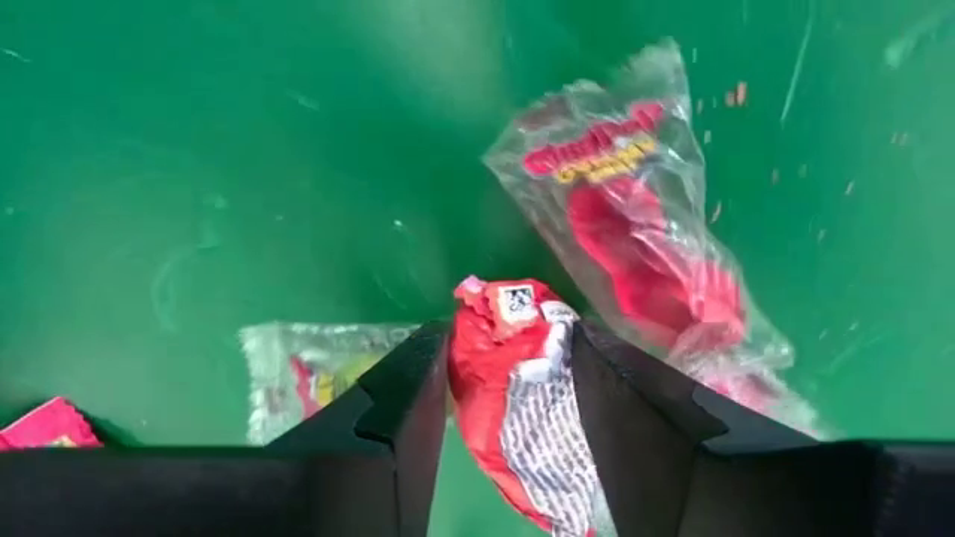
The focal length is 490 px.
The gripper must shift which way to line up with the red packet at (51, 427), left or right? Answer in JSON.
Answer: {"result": "left"}
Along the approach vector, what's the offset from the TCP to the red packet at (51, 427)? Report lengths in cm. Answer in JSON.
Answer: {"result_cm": 3.4}
